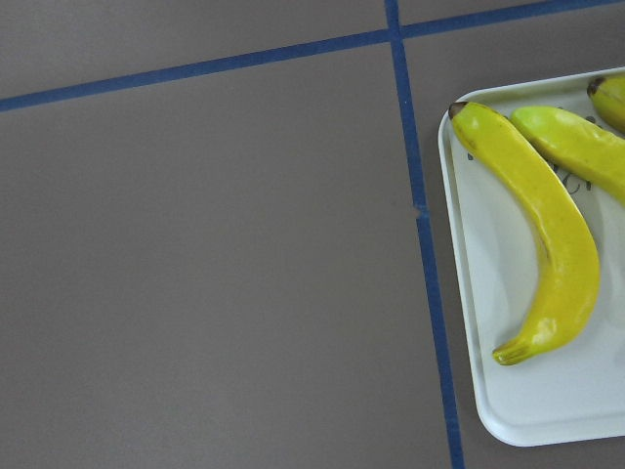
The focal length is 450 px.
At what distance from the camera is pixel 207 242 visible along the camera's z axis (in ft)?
1.185

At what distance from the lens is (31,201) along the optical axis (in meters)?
0.371

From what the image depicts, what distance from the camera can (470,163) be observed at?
1.121 ft

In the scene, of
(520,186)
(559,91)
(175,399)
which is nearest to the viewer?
(520,186)

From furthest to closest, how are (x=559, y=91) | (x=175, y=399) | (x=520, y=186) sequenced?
(x=175, y=399)
(x=559, y=91)
(x=520, y=186)

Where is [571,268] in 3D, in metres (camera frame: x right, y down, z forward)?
(0.179, 0.021, 0.314)

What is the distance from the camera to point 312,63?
348 mm

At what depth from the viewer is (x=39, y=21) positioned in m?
0.363

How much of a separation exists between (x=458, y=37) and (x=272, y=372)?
294 mm

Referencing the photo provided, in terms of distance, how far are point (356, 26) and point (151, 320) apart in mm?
281

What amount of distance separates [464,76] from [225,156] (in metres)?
0.192

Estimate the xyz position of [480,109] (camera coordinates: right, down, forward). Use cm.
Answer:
(11.5, -8.7, 31.0)

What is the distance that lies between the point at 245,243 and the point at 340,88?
141mm

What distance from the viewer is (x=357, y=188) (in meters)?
0.350

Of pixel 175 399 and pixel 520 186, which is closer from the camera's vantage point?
pixel 520 186

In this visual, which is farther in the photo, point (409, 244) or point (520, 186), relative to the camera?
point (409, 244)

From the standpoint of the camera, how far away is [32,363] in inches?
14.87

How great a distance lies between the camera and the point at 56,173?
0.368m

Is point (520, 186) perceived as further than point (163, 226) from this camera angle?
No

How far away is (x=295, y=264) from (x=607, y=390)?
255 mm

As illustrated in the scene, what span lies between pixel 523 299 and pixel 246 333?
21.5 cm

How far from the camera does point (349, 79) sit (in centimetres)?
34.6

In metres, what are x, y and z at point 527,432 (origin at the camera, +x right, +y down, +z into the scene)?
(0.163, 0.148, 0.344)
